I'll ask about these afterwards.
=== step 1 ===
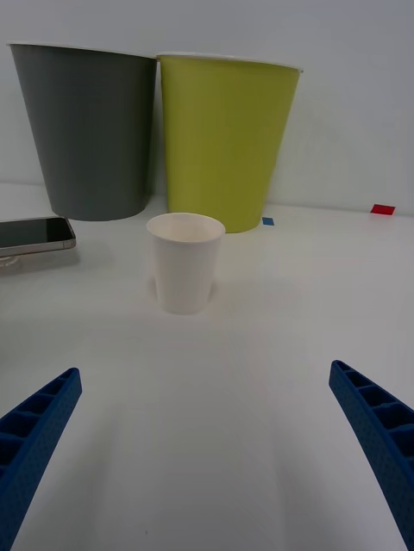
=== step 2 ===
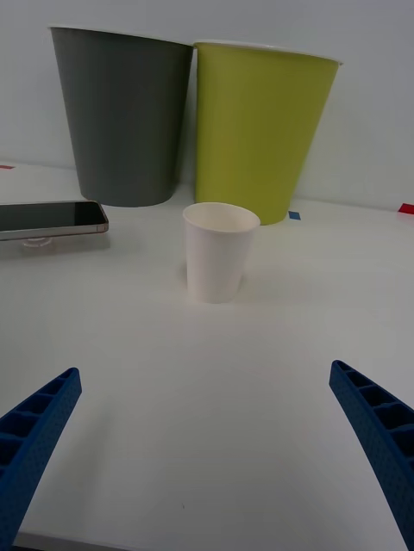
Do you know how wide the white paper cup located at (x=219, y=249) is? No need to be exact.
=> Probably around 59 mm.
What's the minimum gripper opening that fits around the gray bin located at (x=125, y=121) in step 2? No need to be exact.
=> 169 mm or so.
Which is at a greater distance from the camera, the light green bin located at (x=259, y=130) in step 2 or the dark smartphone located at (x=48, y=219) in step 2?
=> That's the light green bin.
